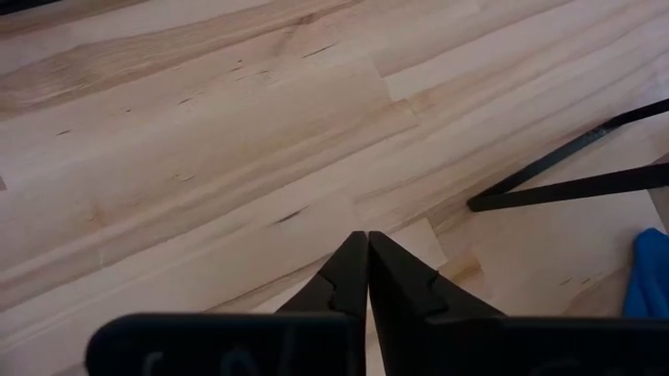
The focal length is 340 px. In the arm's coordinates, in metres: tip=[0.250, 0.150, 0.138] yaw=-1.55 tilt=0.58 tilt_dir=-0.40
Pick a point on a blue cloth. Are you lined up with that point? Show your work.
Blue cloth: pixel (646, 299)
Spot straight below the gripper: (300, 251)
Gap right in the image ≈ 0.319 m
Gap up in the image ≈ -0.046 m
Image right, in the arm's axes = (cos(yaw), sin(yaw)) = (cos(-1.55), sin(-1.55)) = (0.021, -1.000)
Image up, in the arm's axes = (-sin(yaw), cos(yaw)) = (1.000, 0.021)
Move = gap right × image right + gap up × image up = 0.319 × (0.021, -1.000) + (-0.046) × (1.000, 0.021) = (-0.039, -0.320) m
Goal = tip + move = (0.250, 0.150) + (-0.039, -0.320) = (0.211, -0.170) m
Length of the move = √((-0.039)² + (-0.320)²) = 0.322 m
Lined up (within 0.02 m)? 0.322 ≥ 0.02, so no
